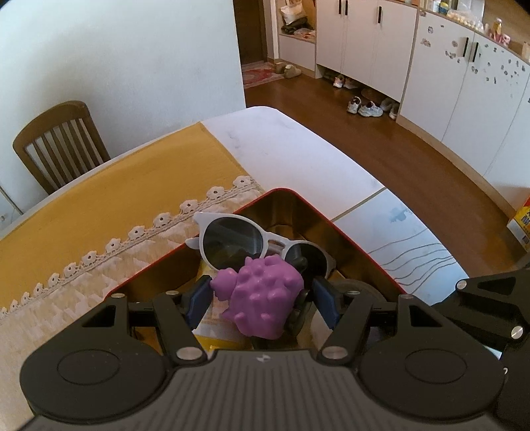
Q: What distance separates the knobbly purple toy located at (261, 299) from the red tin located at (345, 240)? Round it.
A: approximately 8 centimetres
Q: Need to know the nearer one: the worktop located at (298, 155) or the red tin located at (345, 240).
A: the red tin
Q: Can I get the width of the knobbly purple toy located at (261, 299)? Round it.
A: approximately 5 centimetres
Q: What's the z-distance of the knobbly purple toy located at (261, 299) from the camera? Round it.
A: approximately 12 centimetres
